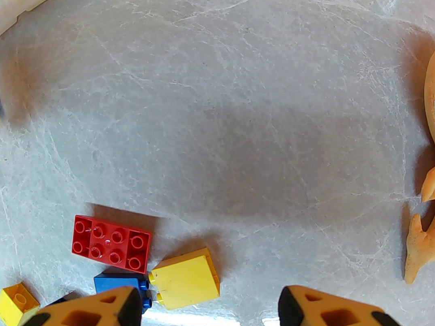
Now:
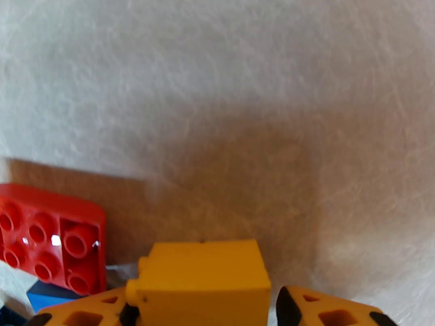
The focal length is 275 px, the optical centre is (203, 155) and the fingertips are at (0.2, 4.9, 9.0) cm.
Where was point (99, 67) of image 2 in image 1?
[150, 164]
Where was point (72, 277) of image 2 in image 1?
[132, 259]
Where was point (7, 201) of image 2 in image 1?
[97, 222]
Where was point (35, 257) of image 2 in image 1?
[111, 251]
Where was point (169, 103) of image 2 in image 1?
[183, 184]
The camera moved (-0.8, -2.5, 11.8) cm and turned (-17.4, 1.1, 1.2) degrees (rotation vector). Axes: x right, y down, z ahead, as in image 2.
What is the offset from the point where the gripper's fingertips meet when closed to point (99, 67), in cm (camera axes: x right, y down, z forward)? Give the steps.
In image 1: (150, 164)
Lens distortion: too large to triangulate
Depth ~ 9.4 cm
Right of the camera ~ -3.9 cm
Down from the camera ~ -3.4 cm
From the fingertips = (right, down, depth) - fingertips = (-3.9, -3.4, 9.4) - (0.2, 4.9, 9.0) = (-4.1, -8.3, 0.4) cm
Between the fingers? no
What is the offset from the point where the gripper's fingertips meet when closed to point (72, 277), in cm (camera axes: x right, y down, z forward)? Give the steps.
In image 1: (132, 259)
Lens distortion: too large to triangulate
Depth ~ 8.2 cm
Right of the camera ~ -4.7 cm
Down from the camera ~ 4.4 cm
From the fingertips = (right, down, depth) - fingertips = (-4.7, 4.4, 8.2) - (0.2, 4.9, 9.0) = (-4.9, -0.5, -0.8) cm
Between the fingers? maybe
